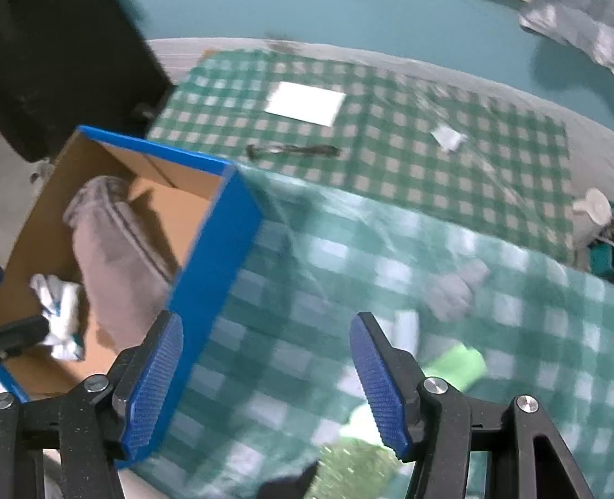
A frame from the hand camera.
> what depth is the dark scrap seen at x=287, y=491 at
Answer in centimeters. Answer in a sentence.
From the viewpoint of this photo, the dark scrap seen at x=287, y=491 is 24.7 cm away.
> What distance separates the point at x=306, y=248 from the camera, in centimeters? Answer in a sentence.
From the lens, the point at x=306, y=248 is about 34.9 cm away.
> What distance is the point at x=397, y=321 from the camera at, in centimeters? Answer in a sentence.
From where the picture was taken, the point at x=397, y=321 is about 30.8 cm away.
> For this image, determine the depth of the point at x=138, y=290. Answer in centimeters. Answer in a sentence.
Along the camera's viewing axis, the point at x=138, y=290 is 31.2 cm out.
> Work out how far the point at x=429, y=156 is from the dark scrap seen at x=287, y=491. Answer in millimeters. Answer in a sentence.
The direct distance between the point at x=429, y=156 and the dark scrap seen at x=287, y=491 works out to 717 mm.
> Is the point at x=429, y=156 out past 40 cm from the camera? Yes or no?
yes
